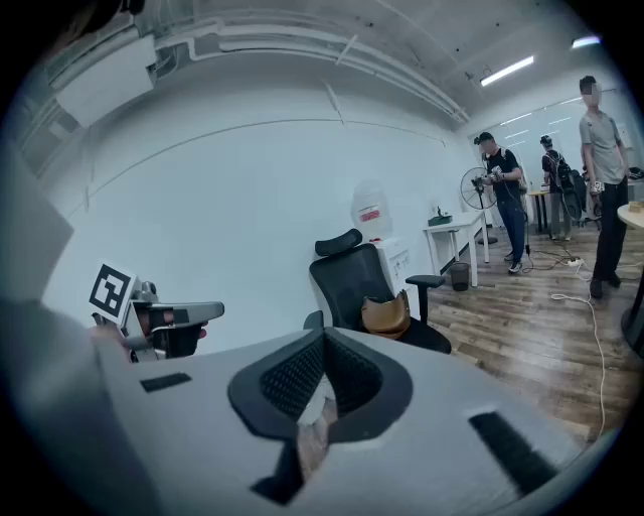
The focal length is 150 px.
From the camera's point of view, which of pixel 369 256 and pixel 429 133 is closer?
pixel 369 256

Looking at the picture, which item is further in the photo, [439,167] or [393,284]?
[439,167]

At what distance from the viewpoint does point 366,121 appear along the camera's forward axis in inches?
54.99

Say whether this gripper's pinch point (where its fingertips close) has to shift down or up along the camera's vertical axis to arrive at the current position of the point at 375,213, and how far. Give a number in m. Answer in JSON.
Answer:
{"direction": "up", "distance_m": 0.380}

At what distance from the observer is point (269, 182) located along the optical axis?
1.052 metres

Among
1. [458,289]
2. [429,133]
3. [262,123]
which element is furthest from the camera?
[429,133]

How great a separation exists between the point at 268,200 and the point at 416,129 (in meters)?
2.550

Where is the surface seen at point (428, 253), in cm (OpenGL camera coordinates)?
(136.2, 2.7, -173.9)

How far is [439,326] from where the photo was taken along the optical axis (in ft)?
3.628

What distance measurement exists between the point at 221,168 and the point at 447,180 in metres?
3.139

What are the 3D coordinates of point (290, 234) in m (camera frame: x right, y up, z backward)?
(-0.243, 0.159, -1.122)

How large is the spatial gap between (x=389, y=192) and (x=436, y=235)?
943 mm

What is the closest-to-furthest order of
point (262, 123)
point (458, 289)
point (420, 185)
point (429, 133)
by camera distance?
point (262, 123) → point (458, 289) → point (420, 185) → point (429, 133)

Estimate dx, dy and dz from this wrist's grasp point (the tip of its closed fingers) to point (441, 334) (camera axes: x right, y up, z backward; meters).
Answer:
(0.562, -0.315, -0.453)

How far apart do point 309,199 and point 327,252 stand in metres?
0.458

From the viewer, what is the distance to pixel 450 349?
1.608ft

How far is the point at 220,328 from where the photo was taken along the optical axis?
0.932m

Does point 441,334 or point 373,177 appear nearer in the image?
point 441,334

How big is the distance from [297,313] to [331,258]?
513mm

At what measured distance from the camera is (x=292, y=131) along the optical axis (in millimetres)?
1098

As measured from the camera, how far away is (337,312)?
0.975m

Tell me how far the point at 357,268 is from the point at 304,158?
0.995 m

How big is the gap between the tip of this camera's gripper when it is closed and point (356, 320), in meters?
0.951

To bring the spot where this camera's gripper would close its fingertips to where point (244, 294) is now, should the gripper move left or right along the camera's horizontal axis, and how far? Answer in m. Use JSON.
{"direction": "left", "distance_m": 0.555}

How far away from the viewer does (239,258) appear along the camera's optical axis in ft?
3.253

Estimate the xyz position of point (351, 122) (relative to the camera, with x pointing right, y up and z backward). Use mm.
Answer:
(313, 1435, -1320)

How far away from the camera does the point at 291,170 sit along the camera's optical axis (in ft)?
3.645
